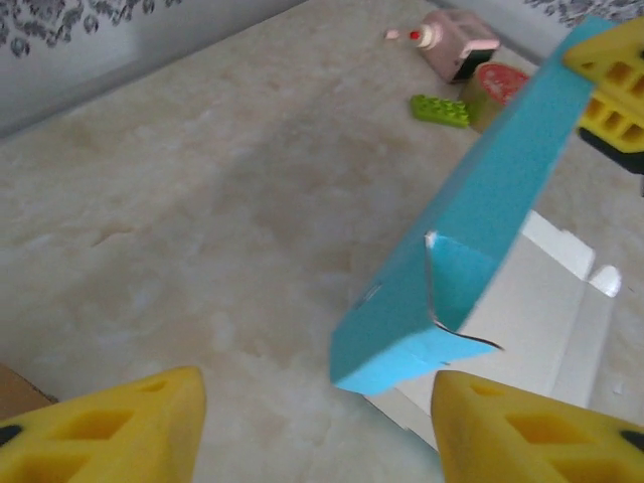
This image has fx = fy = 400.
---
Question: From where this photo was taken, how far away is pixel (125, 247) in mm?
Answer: About 274 mm

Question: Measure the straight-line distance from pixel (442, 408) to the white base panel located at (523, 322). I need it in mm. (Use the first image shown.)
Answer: About 274 mm

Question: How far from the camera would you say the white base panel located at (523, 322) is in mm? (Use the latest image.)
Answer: About 321 mm

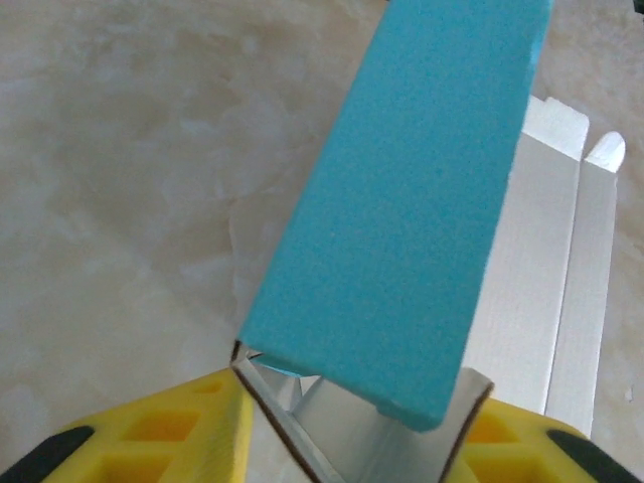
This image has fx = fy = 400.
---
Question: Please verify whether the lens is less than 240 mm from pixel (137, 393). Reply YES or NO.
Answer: YES

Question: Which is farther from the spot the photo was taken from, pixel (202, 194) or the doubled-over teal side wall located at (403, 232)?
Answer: Pixel (202, 194)

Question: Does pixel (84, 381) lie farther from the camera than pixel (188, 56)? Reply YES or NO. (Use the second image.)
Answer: NO

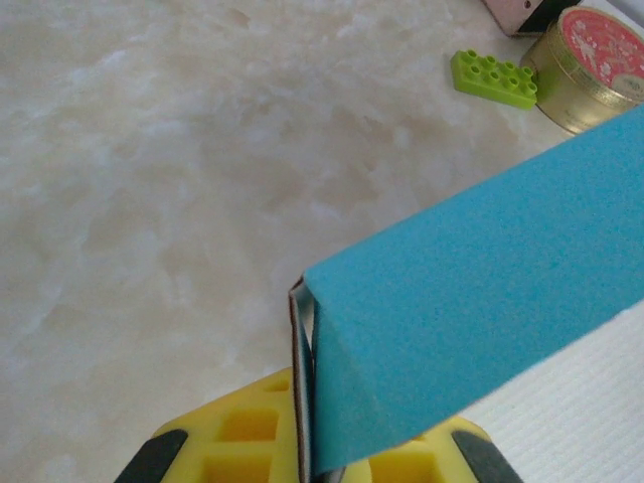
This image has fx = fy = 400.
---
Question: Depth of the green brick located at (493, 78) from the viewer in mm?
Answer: About 279 mm

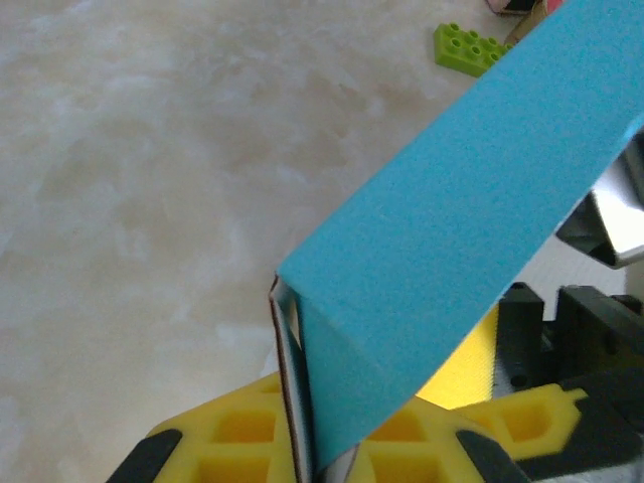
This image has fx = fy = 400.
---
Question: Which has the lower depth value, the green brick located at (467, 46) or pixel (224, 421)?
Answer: Pixel (224, 421)

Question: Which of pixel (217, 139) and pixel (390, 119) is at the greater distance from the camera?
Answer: Pixel (390, 119)

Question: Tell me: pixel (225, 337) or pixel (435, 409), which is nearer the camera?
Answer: Pixel (435, 409)

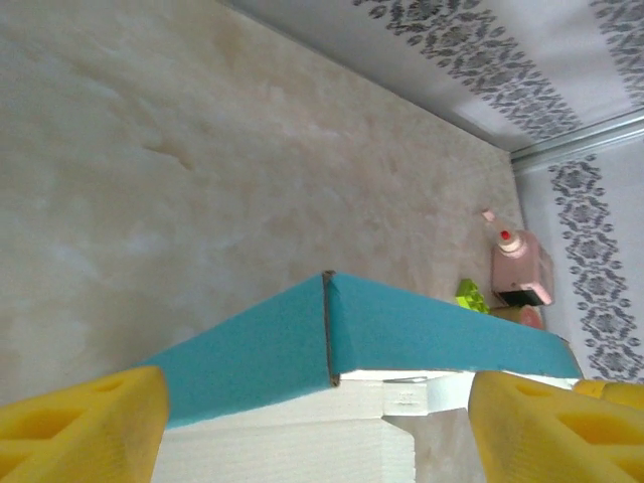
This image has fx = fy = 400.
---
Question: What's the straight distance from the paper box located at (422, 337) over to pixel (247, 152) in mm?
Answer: About 178 mm

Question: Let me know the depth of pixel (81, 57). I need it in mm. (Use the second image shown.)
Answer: About 222 mm

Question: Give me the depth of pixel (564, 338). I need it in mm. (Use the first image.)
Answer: About 322 mm

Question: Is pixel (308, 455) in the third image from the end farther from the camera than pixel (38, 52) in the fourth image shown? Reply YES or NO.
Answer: NO

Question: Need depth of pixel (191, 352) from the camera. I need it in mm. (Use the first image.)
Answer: About 247 mm

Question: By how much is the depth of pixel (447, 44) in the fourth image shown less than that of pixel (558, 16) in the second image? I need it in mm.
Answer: 124 mm

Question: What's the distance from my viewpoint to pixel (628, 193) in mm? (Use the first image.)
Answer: About 460 mm

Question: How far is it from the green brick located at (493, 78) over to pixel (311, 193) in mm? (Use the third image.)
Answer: About 171 mm

